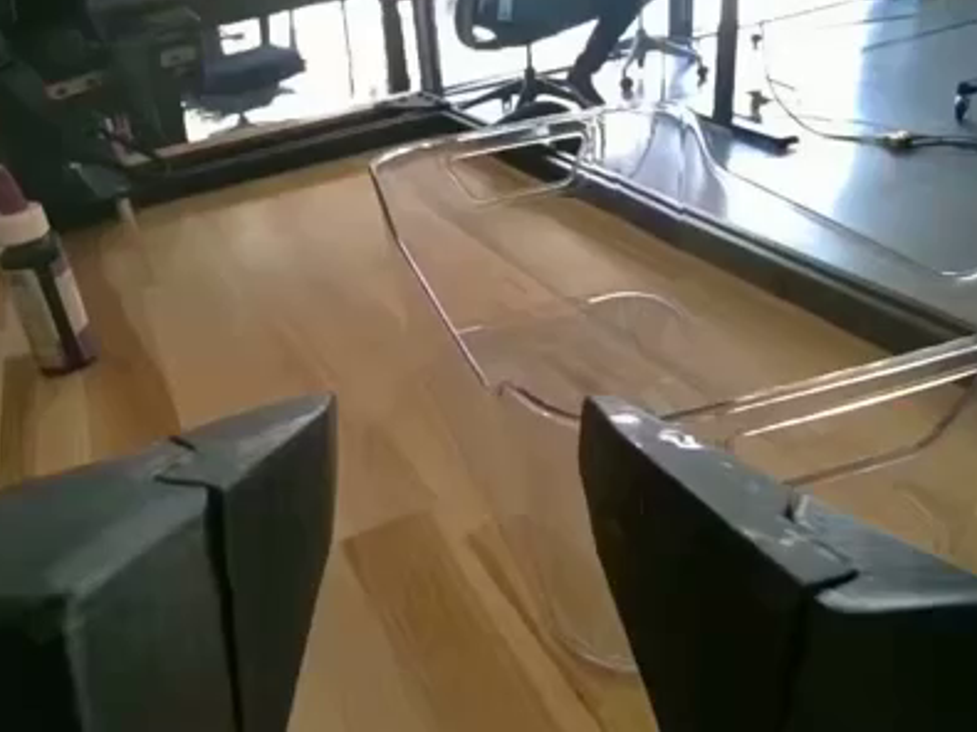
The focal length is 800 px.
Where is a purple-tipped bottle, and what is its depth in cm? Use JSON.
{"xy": [35, 263], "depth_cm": 42.7}
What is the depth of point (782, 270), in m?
0.435
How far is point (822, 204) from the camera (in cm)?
246.4
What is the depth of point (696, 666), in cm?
7.5
